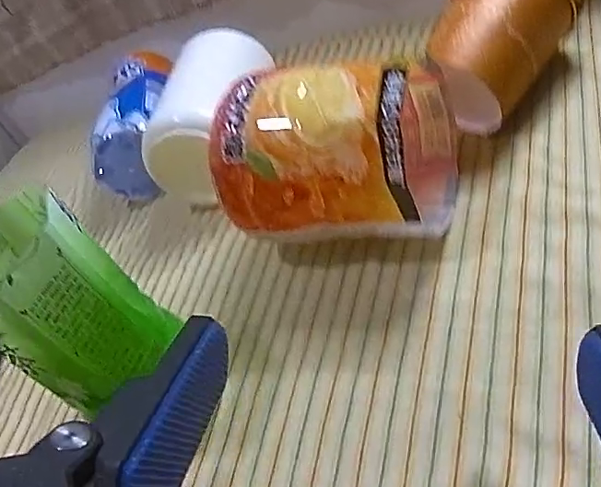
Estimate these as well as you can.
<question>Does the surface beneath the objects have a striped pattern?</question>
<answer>Yes, the surface is covered with a striped pattern.</answer>
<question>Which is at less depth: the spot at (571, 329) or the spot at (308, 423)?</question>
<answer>The spot at (571, 329).</answer>
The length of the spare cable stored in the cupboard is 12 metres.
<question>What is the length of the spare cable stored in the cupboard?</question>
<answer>12 metres</answer>
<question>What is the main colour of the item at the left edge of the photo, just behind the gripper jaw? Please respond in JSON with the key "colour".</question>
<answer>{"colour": "green"}</answer>
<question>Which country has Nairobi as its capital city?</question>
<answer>Kenya</answer>
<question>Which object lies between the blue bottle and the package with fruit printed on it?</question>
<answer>The white cylindrical container</answer>
